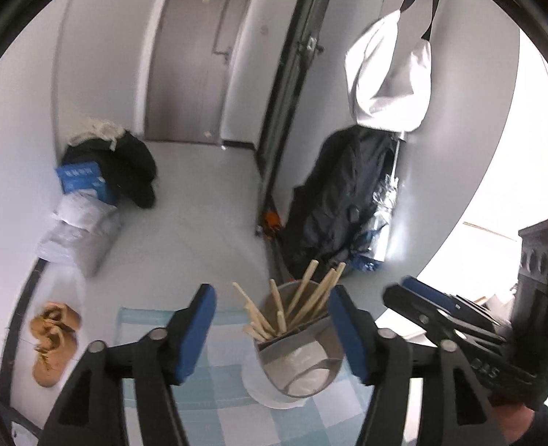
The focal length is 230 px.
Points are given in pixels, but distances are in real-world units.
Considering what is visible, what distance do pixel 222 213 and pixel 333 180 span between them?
38.29 inches

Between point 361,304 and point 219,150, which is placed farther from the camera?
point 219,150

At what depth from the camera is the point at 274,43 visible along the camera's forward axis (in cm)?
171.6

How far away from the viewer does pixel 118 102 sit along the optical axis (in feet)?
4.499

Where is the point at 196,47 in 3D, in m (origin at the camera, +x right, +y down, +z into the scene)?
(-0.744, -1.734, 1.618)

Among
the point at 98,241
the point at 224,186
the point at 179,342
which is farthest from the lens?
the point at 224,186

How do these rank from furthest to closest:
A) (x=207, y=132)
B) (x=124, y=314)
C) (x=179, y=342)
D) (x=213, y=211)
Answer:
(x=207, y=132), (x=213, y=211), (x=124, y=314), (x=179, y=342)

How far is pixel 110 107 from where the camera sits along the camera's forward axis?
4.197 feet

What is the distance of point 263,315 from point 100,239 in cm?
96.9

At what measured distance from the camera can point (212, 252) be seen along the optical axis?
1.063m

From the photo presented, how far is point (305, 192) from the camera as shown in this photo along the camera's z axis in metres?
0.662

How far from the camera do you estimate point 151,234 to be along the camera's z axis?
3.420 feet

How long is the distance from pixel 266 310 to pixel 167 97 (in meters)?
2.426

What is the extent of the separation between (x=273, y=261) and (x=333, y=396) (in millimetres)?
820

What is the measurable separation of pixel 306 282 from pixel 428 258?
0.311 m

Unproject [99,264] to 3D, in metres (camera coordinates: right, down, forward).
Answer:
(-0.787, 0.176, 0.781)

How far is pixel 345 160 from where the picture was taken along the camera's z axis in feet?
1.486

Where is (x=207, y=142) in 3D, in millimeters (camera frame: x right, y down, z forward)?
(-729, -887, 2300)

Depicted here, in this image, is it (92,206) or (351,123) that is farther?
(92,206)

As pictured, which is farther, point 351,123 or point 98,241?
point 98,241

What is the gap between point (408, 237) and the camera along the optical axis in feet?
1.429

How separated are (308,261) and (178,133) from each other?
2217 mm

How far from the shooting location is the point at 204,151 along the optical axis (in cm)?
210.8
